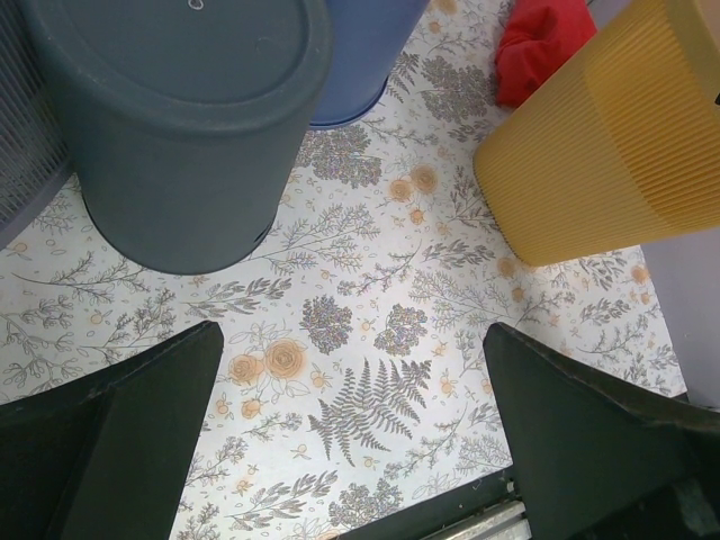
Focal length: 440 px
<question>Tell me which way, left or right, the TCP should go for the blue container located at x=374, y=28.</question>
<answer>right</answer>
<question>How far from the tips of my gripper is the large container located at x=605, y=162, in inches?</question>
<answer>14.5</answer>
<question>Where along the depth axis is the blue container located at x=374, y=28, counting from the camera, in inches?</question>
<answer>15.7</answer>
